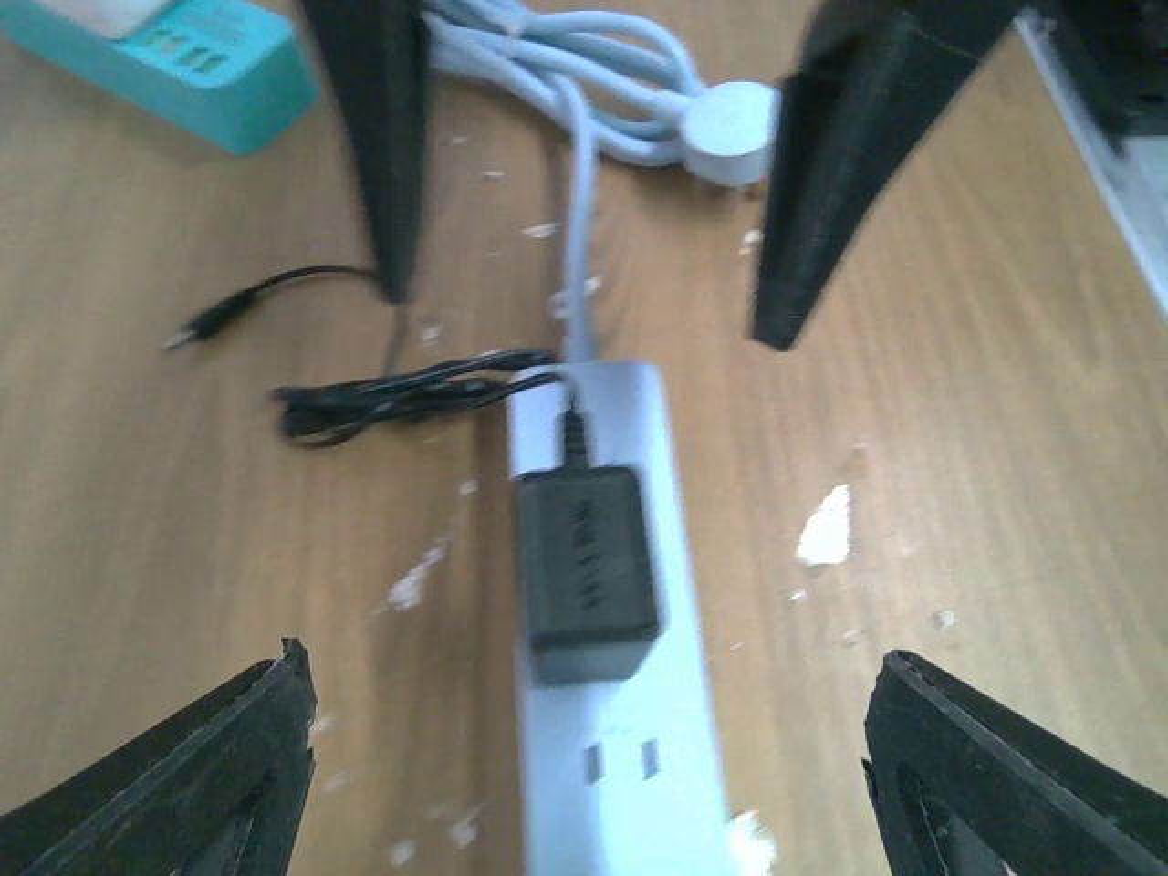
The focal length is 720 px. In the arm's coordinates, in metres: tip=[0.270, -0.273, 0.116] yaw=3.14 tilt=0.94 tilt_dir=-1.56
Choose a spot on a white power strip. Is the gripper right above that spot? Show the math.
White power strip: pixel (623, 765)
Where the gripper would land: (596, 755)
Gap right in the image ≈ 0.006 m
Gap up in the image ≈ -0.002 m
Image right, in the arm's axes = (cos(yaw), sin(yaw)) = (cos(3.14), sin(3.14)) = (-1.000, 0.002)
Image up, in the arm's axes = (-sin(yaw), cos(yaw)) = (-0.002, -1.000)
Move = gap right × image right + gap up × image up = 0.006 × (-1.000, 0.002) + (-0.002) × (-0.002, -1.000) = (-0.006, 0.002) m
Goal = tip + move = (0.270, -0.273) + (-0.006, 0.002) = (0.264, -0.271) m
Distance to move = √((-0.006)² + 0.002²) = 0.006 m
Lined up (within 0.02 m)? 0.006 < 0.02, so yes
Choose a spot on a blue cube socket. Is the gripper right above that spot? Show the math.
Blue cube socket: pixel (216, 68)
Where the gripper would land: (596, 755)
Gap right in the image ≈ -0.139 m
Gap up in the image ≈ 0.241 m
Image right, in the arm's axes = (cos(yaw), sin(yaw)) = (cos(3.14), sin(3.14)) = (-1.000, 0.002)
Image up, in the arm's axes = (-sin(yaw), cos(yaw)) = (-0.002, -1.000)
Move = gap right × image right + gap up × image up = -0.139 × (-1.000, 0.002) + 0.241 × (-0.002, -1.000) = (0.139, -0.241) m
Goal = tip + move = (0.270, -0.273) + (0.139, -0.241) = (0.409, -0.514) m
Distance to move = √(0.139² + (-0.241)²) = 0.278 m
Lined up (within 0.02 m)? 0.278 ≥ 0.02, so no
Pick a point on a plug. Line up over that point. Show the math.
Plug: pixel (586, 566)
Where the gripper would land: (596, 755)
Gap right in the image ≈ 0.000 m
Gap up in the image ≈ 0.028 m
Image right, in the arm's axes = (cos(yaw), sin(yaw)) = (cos(3.14), sin(3.14)) = (-1.000, 0.002)
Image up, in the arm's axes = (-sin(yaw), cos(yaw)) = (-0.002, -1.000)
Move = gap right × image right + gap up × image up = 0.000 × (-1.000, 0.002) + 0.028 × (-0.002, -1.000) = (0.000, -0.028) m
Goal = tip + move = (0.270, -0.273) + (0.000, -0.028) = (0.270, -0.301) m
Distance to move = √(0.000² + (-0.028)²) = 0.028 m
Lined up before moving (within 0.02 m)? 0.028 ≥ 0.02, so no
